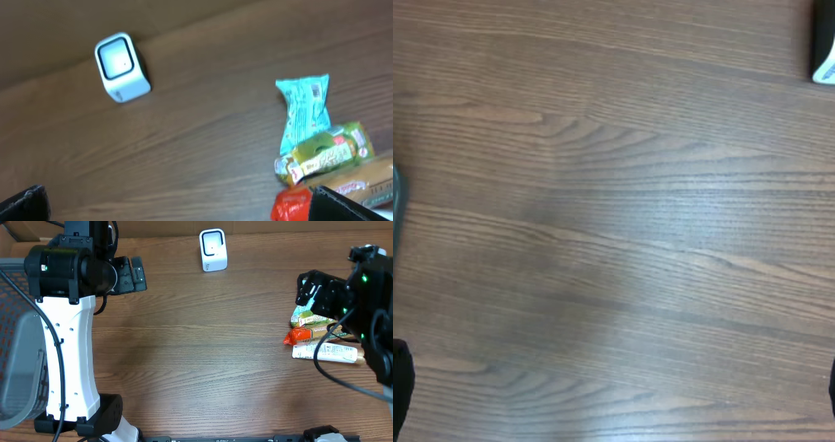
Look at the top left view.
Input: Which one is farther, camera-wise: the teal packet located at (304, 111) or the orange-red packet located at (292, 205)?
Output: the teal packet
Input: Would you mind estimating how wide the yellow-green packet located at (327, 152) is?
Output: 5.8cm
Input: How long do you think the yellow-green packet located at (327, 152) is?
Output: 14.0cm
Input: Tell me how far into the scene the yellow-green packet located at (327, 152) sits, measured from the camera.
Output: 38.2cm
